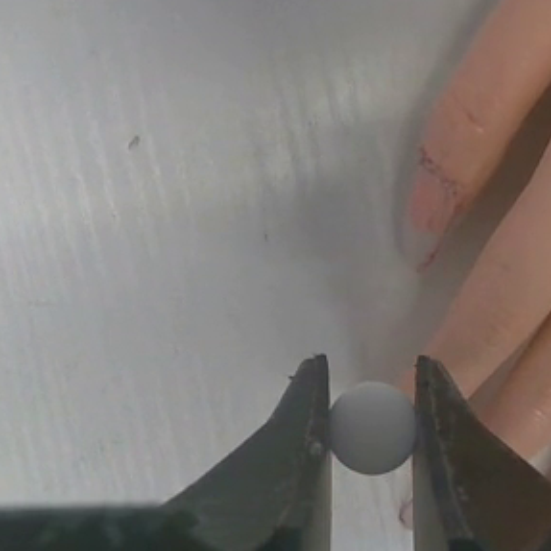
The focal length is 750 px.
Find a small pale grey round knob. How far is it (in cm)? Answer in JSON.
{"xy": [371, 413], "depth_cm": 12.8}
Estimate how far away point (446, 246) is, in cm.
16.9
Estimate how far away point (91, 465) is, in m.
0.19
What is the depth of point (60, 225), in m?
0.17
